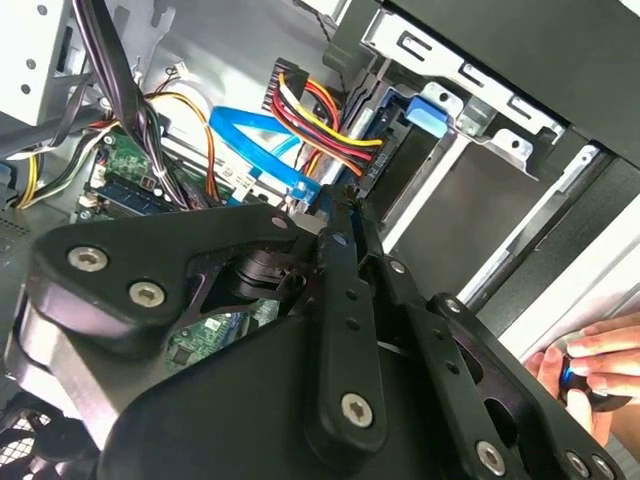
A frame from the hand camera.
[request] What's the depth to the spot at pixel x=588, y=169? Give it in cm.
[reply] ~15.1 cm.
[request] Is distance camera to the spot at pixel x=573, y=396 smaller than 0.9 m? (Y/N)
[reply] Y.
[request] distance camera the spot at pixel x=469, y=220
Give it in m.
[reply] ~0.234 m.
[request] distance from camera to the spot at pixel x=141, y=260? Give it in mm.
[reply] ~75 mm.
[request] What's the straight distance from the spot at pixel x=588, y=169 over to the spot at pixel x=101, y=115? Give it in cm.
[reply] ~28.8 cm.
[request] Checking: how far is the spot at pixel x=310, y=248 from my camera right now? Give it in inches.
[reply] ~4.7 in.
